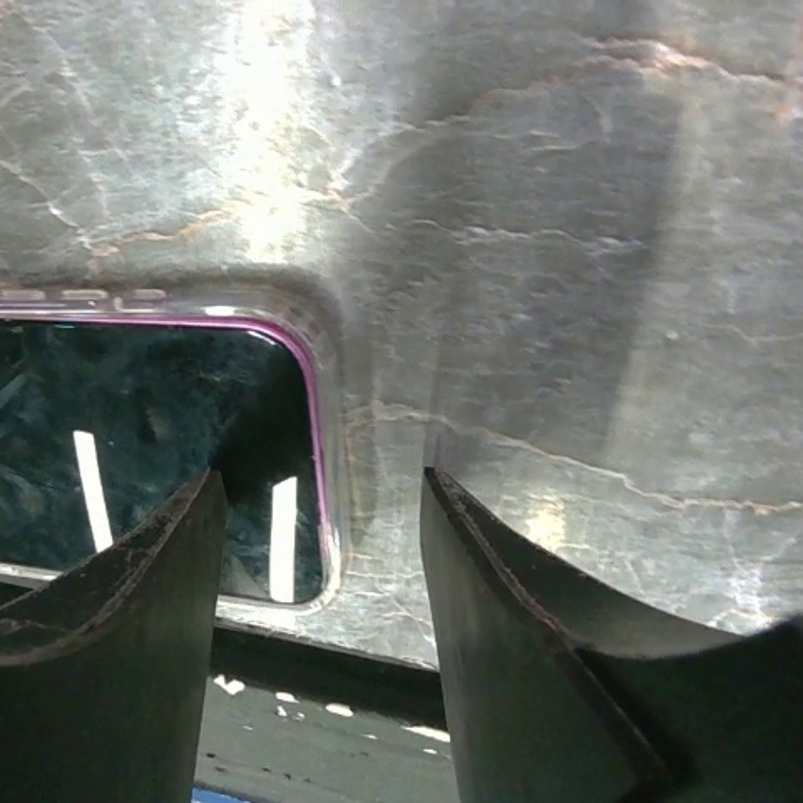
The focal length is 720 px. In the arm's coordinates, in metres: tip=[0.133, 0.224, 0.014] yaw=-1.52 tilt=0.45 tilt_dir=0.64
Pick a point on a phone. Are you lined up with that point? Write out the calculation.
Phone: at (30, 405)
Going straight down, the gripper lands at: (321, 488)
Error right in the picture ~ -0.064 m
Error up in the picture ~ 0.012 m
Picture right, in the arm's axes = (cos(yaw), sin(yaw)) = (cos(-1.52), sin(-1.52)) = (0.051, -0.999)
Picture up, in the arm's axes = (-sin(yaw), cos(yaw)) = (0.999, 0.051)
Move = error right * picture right + error up * picture up = -0.064 * (0.051, -0.999) + 0.012 * (0.999, 0.051) = (0.009, 0.065) m
New position = tip + move = (0.133, 0.224) + (0.009, 0.065) = (0.142, 0.289) m
Length of the move = sqrt(0.009**2 + 0.065**2) = 0.066 m
Lined up (within 0.02 m)? 0.066 >= 0.02, so no
